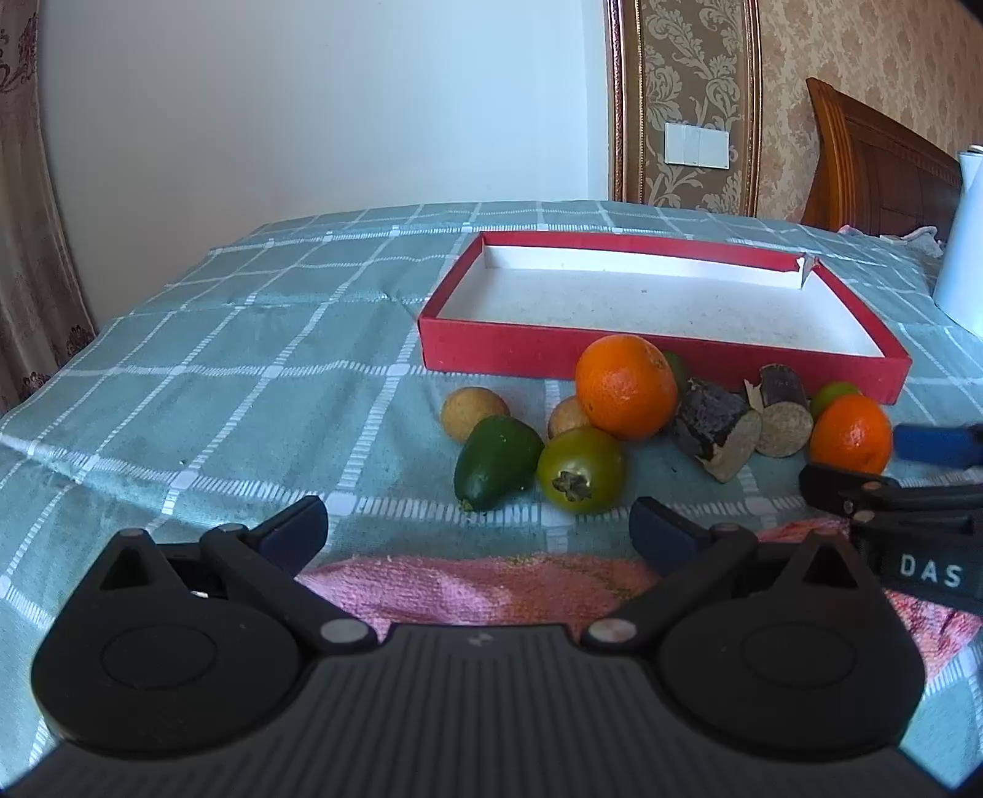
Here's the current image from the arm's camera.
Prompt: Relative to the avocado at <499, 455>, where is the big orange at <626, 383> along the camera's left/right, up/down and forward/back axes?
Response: 4.7 centimetres right, 2.7 centimetres up, 0.8 centimetres back

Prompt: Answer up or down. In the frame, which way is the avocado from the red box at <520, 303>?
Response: down

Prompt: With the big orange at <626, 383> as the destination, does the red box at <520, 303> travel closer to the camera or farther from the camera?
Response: closer

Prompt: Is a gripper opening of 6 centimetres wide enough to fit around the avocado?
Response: yes

